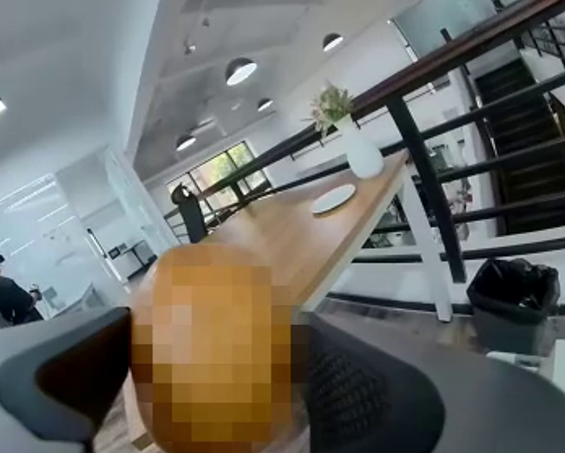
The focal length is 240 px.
| the surface at column 112, row 280 depth value (m) | 2.9 |
| nearest pick (the plate located at column 335, row 198, the food located at column 210, row 351) | food |
| deeper of the surface at column 153, row 226 and the surface at column 335, row 393 | surface at column 153, row 226 |
| d(the food located at column 210, row 351, the plate located at column 335, row 198) (m) | 0.7 |
| measured distance the surface at column 335, row 393 to the surface at column 260, row 93 (m) | 7.6 |
| the surface at column 69, row 156 camera depth (m) | 2.6 |
| depth of the surface at column 197, row 47 (m) | 3.7 |
